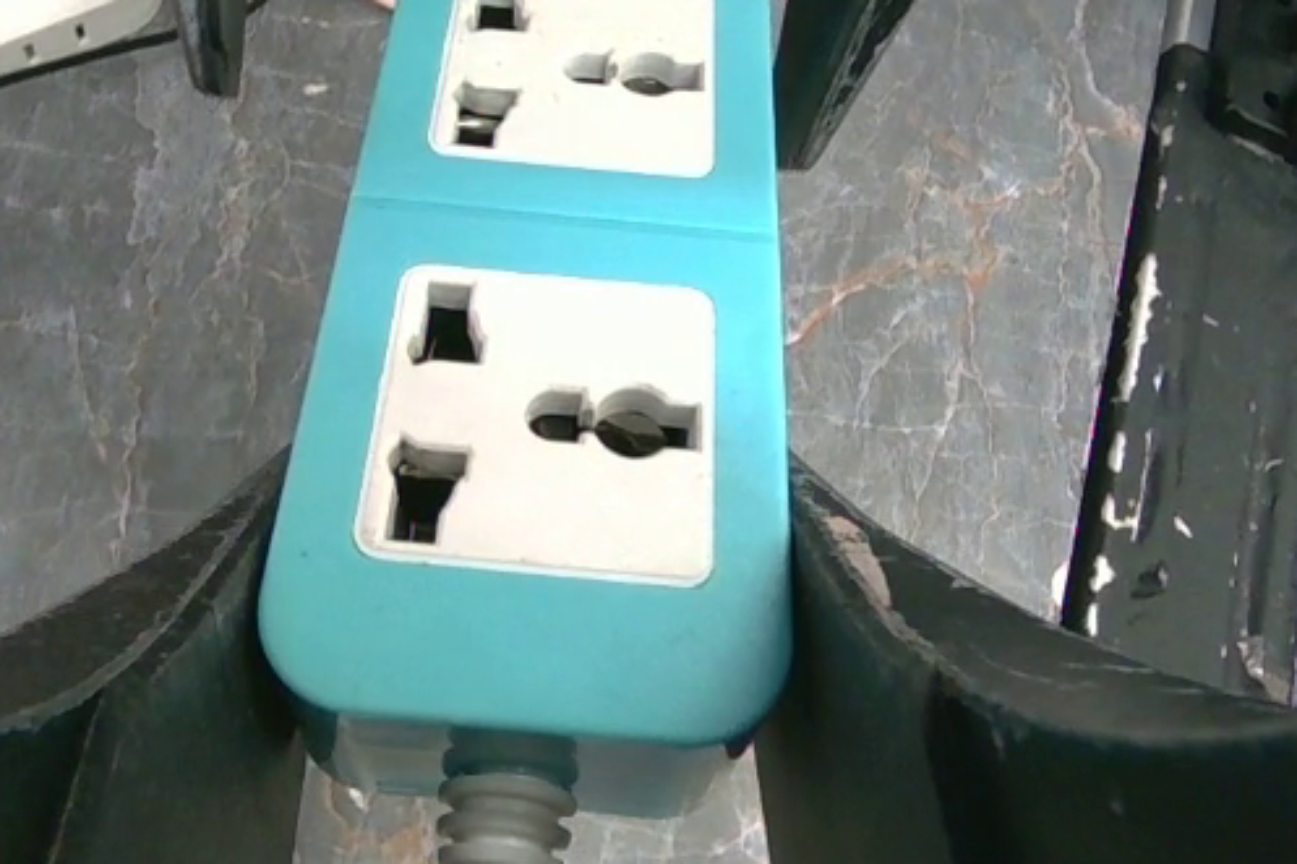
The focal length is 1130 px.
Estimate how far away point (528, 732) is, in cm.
9.8
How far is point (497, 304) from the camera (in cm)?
11.9
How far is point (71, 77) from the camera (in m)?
0.277
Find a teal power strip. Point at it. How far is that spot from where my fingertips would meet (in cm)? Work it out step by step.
Where the fingertips would meet: pixel (529, 464), depth ≈ 14.9 cm
Teal power strip: pixel (523, 599), depth ≈ 10.2 cm
Forward = object depth − fingertip depth = 10.2 − 14.9 = -4.7 cm
Right of the fingertips ≈ 0.0 cm
Down from the fingertips ≈ 0.6 cm
Straight-line distance = √(forward² + right² + down²) = √((-4.7)² + 0.0² + 0.6²) = 4.7 cm
